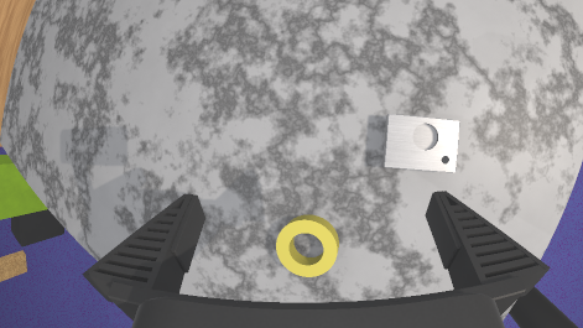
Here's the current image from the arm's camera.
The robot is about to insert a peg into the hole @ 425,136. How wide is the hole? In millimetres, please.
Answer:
22
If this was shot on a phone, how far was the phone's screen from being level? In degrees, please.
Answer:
15
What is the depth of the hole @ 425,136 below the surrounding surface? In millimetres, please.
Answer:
5
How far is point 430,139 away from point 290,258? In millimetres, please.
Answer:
164
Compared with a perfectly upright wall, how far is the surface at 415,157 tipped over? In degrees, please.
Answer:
90
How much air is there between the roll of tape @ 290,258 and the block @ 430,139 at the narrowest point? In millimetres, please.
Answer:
73
